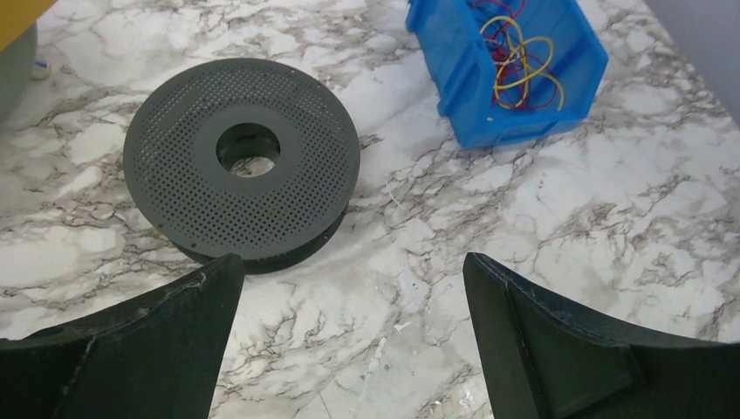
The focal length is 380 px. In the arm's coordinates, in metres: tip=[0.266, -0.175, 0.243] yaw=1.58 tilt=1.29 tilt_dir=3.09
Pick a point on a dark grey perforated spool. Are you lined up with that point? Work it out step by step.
Dark grey perforated spool: pixel (240, 108)
Where the gripper would land, going straight down: (318, 329)
Error right in the image ≈ -0.085 m
Error up in the image ≈ 0.184 m
Image right, in the arm's axes = (cos(yaw), sin(yaw)) = (cos(1.58), sin(1.58)) = (-0.009, 1.000)
Image up, in the arm's axes = (-sin(yaw), cos(yaw)) = (-1.000, -0.009)
Move = error right × image right + error up × image up = -0.085 × (-0.009, 1.000) + 0.184 × (-1.000, -0.009) = (-0.183, -0.087) m
Goal = tip + move = (0.266, -0.175) + (-0.183, -0.087) = (0.083, -0.262) m
Length of the move = √((-0.183)² + (-0.087)²) = 0.203 m
Lined up (within 0.02 m)? 0.203 ≥ 0.02, so no
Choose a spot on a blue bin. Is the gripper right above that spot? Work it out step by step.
Blue bin: pixel (442, 21)
Where the gripper would land, going straight down: (318, 329)
Error right in the image ≈ 0.119 m
Error up in the image ≈ 0.330 m
Image right, in the arm's axes = (cos(yaw), sin(yaw)) = (cos(1.58), sin(1.58)) = (-0.009, 1.000)
Image up, in the arm's axes = (-sin(yaw), cos(yaw)) = (-1.000, -0.009)
Move = error right × image right + error up × image up = 0.119 × (-0.009, 1.000) + 0.330 × (-1.000, -0.009) = (-0.331, 0.116) m
Goal = tip + move = (0.266, -0.175) + (-0.331, 0.116) = (-0.065, -0.059) m
Length of the move = √((-0.331)² + 0.116²) = 0.351 m
Lined up (within 0.02 m)? 0.351 ≥ 0.02, so no
